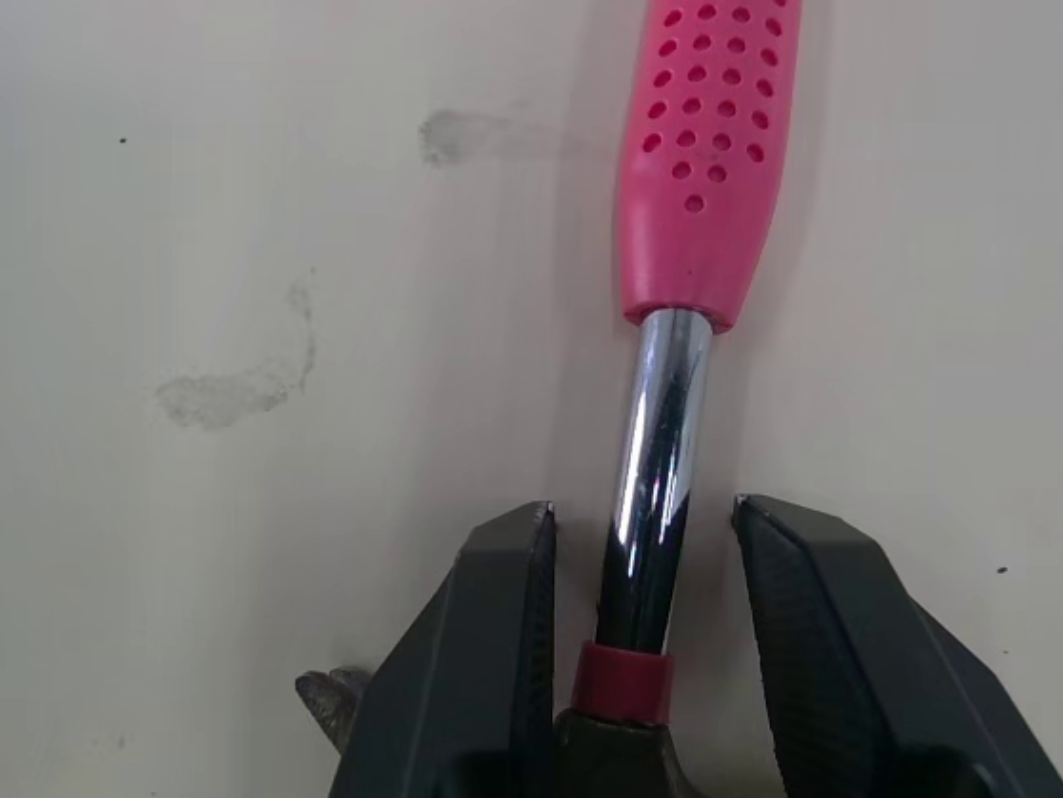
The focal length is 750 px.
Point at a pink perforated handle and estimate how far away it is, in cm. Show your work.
Location: (703, 160)
Edges: (625, 150), (782, 168)
Size in pixels = √((782 − 625)² + (168 − 150)²) = 158 px
Physical size ≈ 2.1 cm
Depth = focal length × physical size / size in pixels = 750 × 2.1 / 158 = 10.0 cm
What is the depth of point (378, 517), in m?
0.101
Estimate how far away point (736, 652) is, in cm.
9.9
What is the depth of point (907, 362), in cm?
10.3
